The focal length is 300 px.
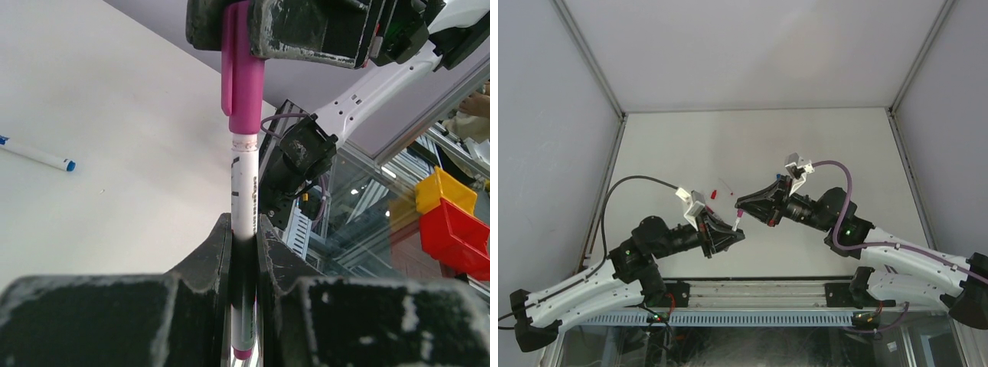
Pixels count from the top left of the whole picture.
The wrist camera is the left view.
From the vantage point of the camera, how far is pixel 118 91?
53.3cm

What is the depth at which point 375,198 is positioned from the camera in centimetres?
71.8

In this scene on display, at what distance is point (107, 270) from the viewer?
1.146ft

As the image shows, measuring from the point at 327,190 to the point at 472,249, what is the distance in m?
0.328

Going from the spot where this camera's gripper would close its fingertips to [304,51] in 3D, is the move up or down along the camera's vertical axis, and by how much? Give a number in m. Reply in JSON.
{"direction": "up", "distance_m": 0.063}

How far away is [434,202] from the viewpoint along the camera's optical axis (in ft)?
2.299

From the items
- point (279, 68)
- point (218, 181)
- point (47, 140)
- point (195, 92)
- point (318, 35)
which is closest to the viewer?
point (318, 35)

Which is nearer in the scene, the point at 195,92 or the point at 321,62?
the point at 321,62

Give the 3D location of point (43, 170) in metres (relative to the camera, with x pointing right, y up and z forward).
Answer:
(-0.265, 0.018, 0.385)

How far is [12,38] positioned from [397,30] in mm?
587

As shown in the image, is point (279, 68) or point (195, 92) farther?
point (279, 68)

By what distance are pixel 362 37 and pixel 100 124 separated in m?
0.448

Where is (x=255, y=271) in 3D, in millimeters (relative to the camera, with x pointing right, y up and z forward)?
(3, -33, 113)

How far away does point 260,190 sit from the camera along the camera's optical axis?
0.533 metres

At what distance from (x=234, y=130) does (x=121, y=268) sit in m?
0.318

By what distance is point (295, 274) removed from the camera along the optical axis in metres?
0.075

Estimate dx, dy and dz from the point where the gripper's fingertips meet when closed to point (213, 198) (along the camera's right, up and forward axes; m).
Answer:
(-0.052, -0.005, 0.340)

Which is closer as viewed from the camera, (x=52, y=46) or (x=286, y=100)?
(x=52, y=46)

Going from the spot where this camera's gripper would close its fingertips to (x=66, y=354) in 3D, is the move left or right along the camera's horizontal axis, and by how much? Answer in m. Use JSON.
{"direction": "left", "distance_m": 0.016}

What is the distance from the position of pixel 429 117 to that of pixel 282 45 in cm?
74.7

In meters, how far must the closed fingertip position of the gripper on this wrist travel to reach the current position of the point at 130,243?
0.281

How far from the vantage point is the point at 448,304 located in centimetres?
3.3

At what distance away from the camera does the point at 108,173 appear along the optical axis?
1.397 ft

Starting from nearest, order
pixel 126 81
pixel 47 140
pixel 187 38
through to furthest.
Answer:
1. pixel 187 38
2. pixel 47 140
3. pixel 126 81

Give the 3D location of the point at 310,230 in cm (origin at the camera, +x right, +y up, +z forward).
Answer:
(11.7, -8.5, 54.5)

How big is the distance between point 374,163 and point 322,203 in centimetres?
30.5

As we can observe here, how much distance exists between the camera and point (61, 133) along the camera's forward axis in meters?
0.429
